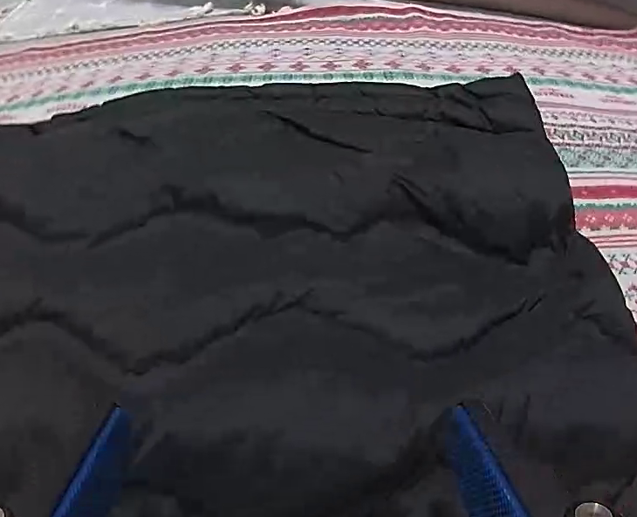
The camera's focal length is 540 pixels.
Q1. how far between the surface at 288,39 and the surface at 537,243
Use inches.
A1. approx. 14.3 inches

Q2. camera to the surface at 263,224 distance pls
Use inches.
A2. approx. 10.0 inches

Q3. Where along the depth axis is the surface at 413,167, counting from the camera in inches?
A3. approx. 10.8 inches

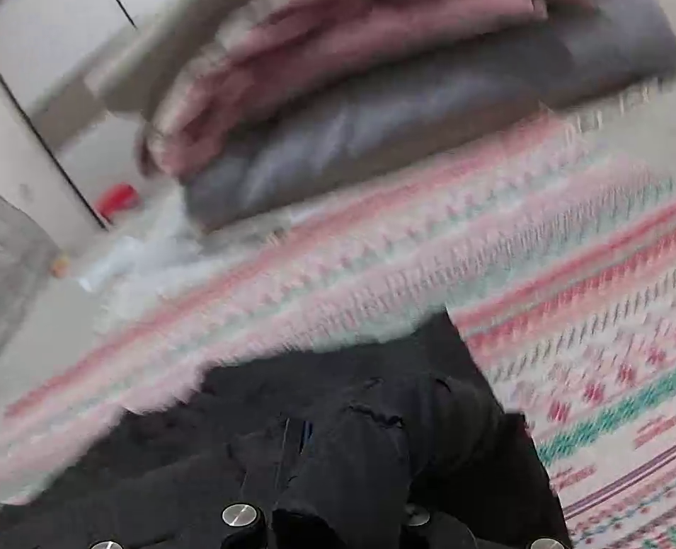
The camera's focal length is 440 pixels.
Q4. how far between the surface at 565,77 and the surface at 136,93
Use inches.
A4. approx. 28.3 inches

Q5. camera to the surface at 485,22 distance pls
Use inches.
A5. approx. 21.6 inches

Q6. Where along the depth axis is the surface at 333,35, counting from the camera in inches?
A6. approx. 23.3 inches

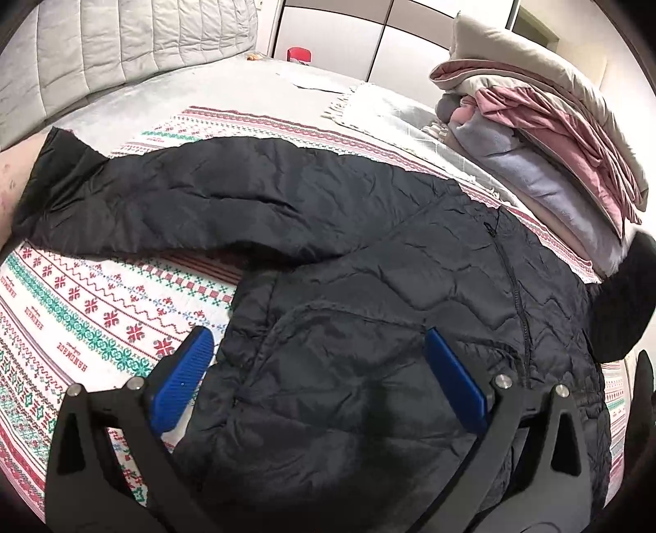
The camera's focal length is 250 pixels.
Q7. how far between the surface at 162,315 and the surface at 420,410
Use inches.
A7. approx. 8.0 inches

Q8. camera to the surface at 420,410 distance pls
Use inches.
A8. approx. 5.3 inches

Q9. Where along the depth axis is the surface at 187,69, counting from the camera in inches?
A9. approx. 24.3 inches

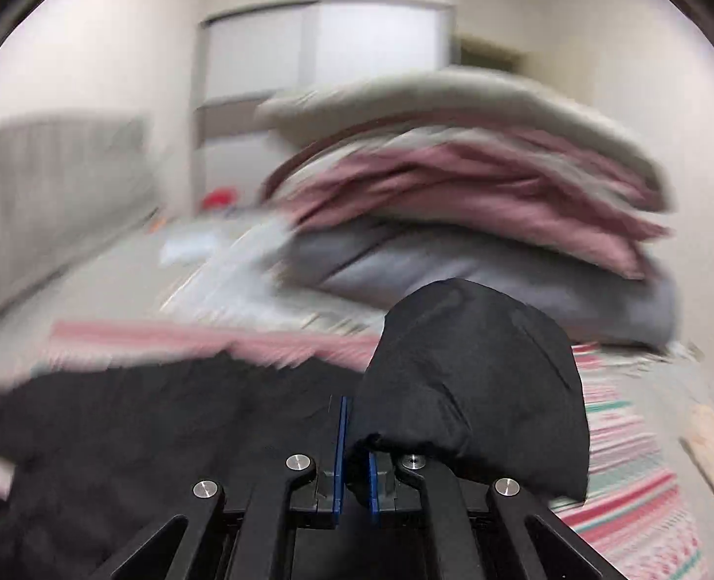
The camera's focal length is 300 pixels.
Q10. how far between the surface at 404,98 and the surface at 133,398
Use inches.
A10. approx. 23.5 inches

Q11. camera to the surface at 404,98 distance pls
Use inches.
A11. approx. 16.5 inches

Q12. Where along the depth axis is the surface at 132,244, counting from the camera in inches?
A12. approx. 38.9 inches

